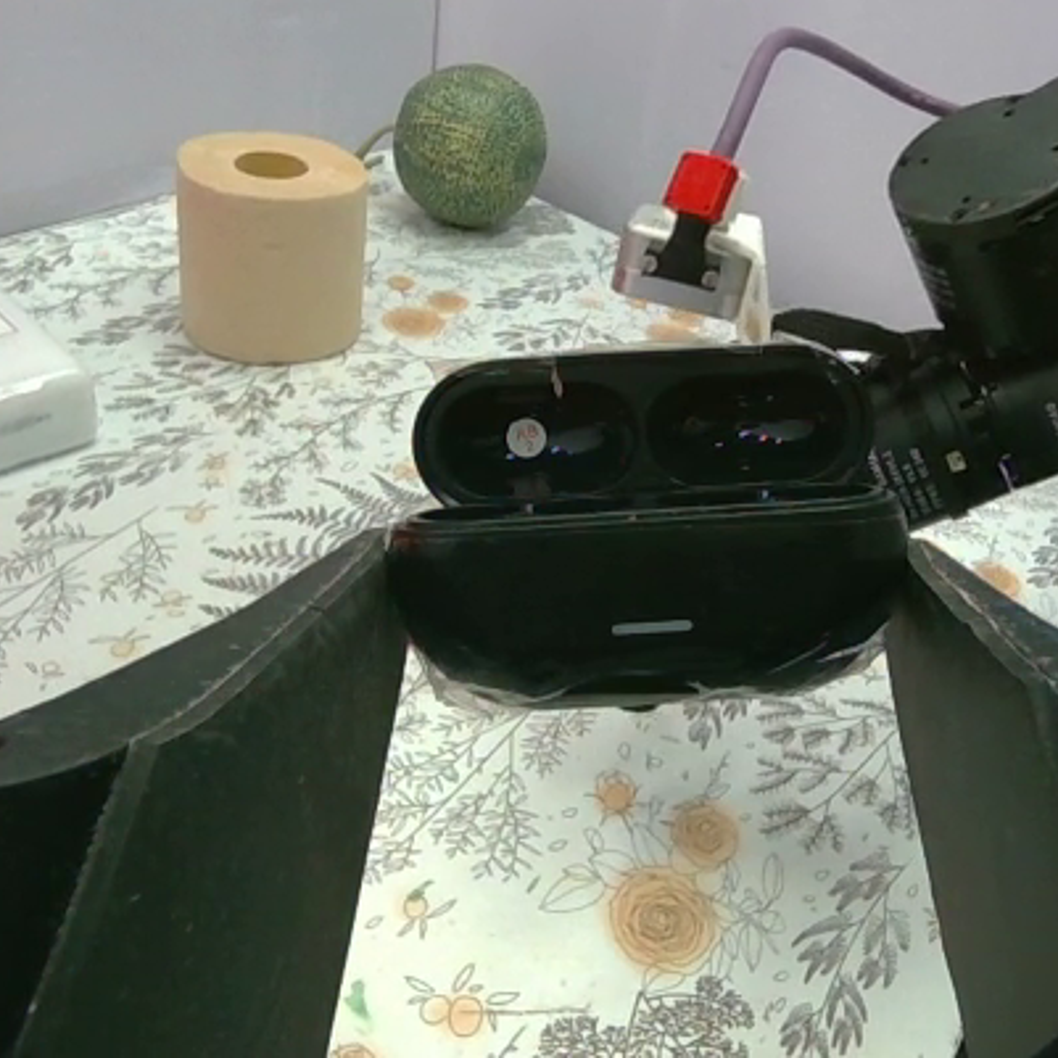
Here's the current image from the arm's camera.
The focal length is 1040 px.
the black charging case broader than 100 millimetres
no
